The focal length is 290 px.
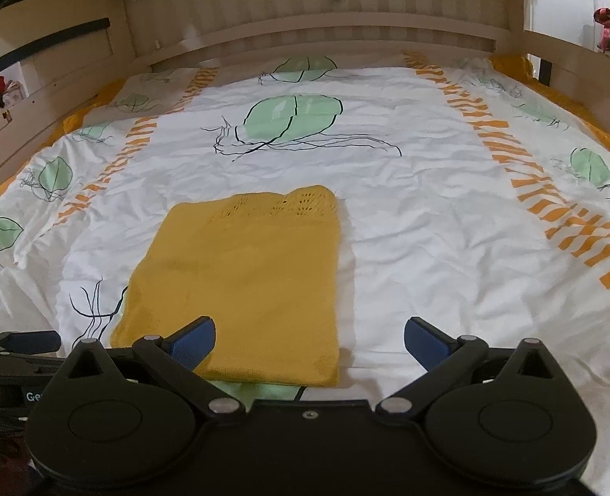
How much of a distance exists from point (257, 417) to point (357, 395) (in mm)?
160

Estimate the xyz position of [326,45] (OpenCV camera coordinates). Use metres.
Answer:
(0.091, -0.892, 1.067)

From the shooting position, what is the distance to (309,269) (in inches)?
10.00

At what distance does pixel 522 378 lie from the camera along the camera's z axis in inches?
2.12

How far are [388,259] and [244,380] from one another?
0.17 metres

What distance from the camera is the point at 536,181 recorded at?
0.33m

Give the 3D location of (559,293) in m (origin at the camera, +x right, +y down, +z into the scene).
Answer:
(0.230, 0.041, 0.188)

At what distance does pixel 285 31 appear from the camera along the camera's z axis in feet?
3.53

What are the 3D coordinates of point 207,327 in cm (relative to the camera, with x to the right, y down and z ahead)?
(-4.2, 3.4, 12.0)

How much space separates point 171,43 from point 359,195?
1445 mm

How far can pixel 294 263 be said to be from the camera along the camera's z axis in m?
0.26

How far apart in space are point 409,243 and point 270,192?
185 mm

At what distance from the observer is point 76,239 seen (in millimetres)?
403

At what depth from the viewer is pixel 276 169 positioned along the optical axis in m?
0.46

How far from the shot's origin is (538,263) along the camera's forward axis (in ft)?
0.75

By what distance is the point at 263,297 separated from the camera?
0.24m

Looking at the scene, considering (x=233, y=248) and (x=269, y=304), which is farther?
(x=233, y=248)

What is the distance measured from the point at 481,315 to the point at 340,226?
164 millimetres

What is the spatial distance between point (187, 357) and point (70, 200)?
673 millimetres

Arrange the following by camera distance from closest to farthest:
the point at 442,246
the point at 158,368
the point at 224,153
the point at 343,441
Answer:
the point at 343,441, the point at 158,368, the point at 442,246, the point at 224,153

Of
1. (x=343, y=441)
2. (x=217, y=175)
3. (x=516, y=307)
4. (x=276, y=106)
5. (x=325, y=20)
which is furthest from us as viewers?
(x=325, y=20)

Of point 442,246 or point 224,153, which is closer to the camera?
point 442,246
